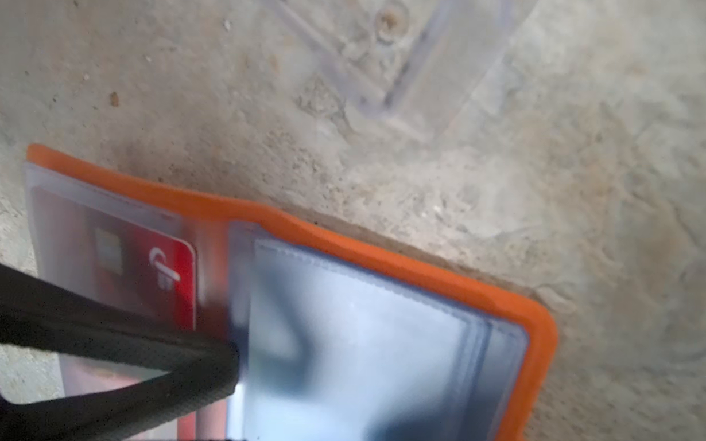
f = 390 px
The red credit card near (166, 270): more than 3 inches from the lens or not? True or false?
true
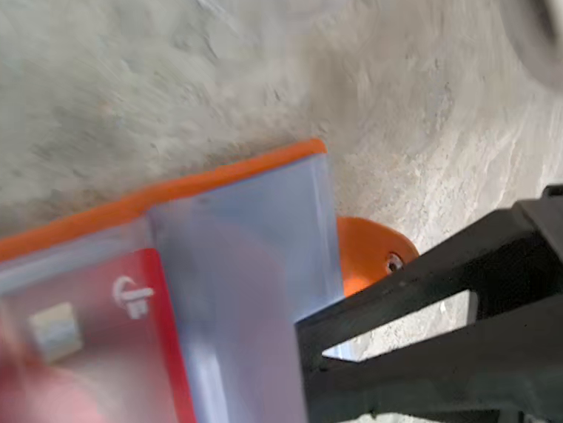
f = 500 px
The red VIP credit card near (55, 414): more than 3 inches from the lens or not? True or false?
true
